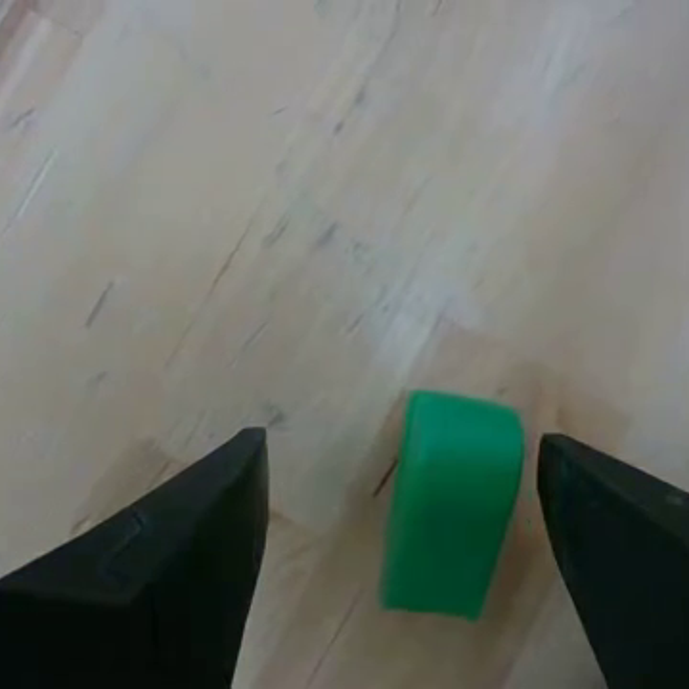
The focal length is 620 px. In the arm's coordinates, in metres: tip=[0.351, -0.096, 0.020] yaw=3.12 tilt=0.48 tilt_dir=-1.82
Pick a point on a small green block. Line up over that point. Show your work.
Small green block: at (454, 502)
Spot straight below the gripper: (393, 454)
Offset right in the image ≈ 0.008 m
Offset up in the image ≈ -0.008 m
Image right, in the arm's axes = (cos(yaw), sin(yaw)) = (cos(3.12), sin(3.12)) = (-1.000, 0.022)
Image up, in the arm's axes = (-sin(yaw), cos(yaw)) = (-0.022, -1.000)
Move = offset right * image right + offset up * image up = 0.008 * (-1.000, 0.022) + (-0.008) * (-0.022, -1.000) = (-0.008, 0.008) m
Target = tip + move = (0.351, -0.096) + (-0.008, 0.008) = (0.343, -0.088) m
Distance to move = sqrt((-0.008)^2 + 0.008^2) = 0.011 m
Lined up to begin with (within 0.02 m)? 0.011 < 0.02, so yes
